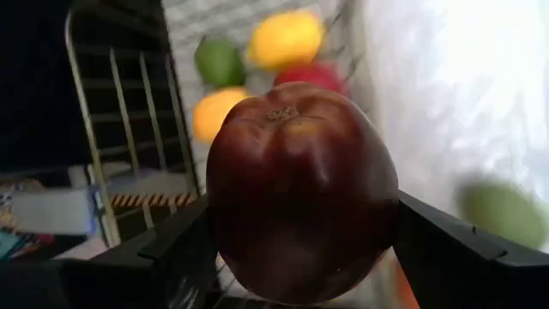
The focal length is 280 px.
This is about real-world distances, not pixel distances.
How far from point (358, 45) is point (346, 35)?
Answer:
Roughly 0.014 metres.
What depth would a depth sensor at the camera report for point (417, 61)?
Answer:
Looks like 0.231 metres.
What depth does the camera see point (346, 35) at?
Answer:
Depth: 0.250 metres.
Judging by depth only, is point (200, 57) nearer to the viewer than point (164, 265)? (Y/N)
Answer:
N.
